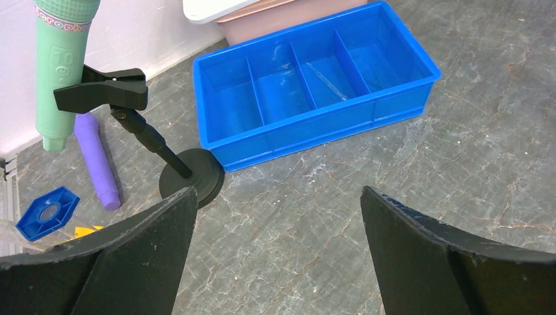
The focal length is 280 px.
Compared with the black clamp stand located at column 119, row 88, the blue divided tray located at column 332, row 78 sits to the right in the photo.
The move from the black clamp stand located at column 119, row 88 to the mint-green tube located at column 64, row 16 in camera left/right, up/down and forward/back is 3mm left, 39mm up and 66mm back.
Direction to move the gripper sideways, toward the white lid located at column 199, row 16: left.
